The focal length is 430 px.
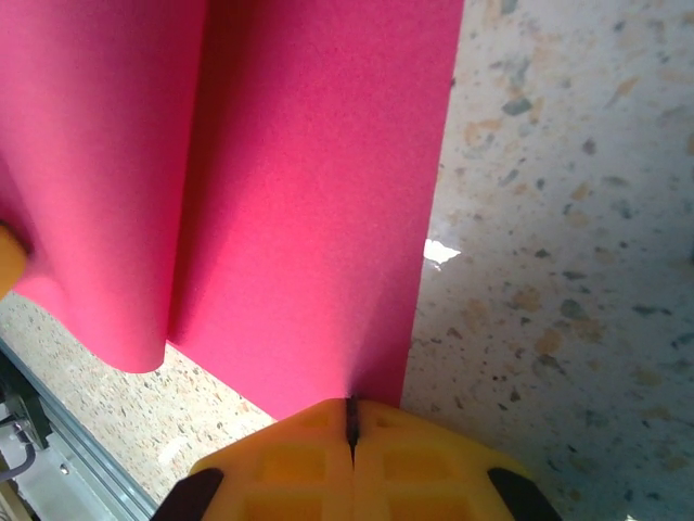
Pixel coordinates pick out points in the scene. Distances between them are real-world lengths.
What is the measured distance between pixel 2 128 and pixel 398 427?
0.085m

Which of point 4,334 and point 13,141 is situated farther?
point 4,334

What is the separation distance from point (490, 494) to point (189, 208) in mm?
85

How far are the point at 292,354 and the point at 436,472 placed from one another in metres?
0.043

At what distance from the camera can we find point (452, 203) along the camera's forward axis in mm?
62

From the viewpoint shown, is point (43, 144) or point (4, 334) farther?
point (4, 334)

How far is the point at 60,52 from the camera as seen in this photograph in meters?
0.059

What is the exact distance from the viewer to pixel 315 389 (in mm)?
99

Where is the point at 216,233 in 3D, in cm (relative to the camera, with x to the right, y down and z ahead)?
(-3.1, -0.7, 9.9)

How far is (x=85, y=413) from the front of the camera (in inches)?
9.95

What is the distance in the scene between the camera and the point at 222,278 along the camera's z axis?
104 millimetres

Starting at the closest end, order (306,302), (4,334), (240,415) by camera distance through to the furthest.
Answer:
(306,302) < (240,415) < (4,334)

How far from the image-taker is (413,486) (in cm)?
5.8

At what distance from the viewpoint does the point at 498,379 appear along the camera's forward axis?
0.225 feet

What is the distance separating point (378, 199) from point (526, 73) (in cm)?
2.8

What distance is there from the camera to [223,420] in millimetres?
138

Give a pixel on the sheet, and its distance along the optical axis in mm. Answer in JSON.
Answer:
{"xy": [316, 217], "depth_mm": 79}

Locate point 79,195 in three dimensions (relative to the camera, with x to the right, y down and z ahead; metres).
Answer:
(-0.049, -0.013, 0.076)
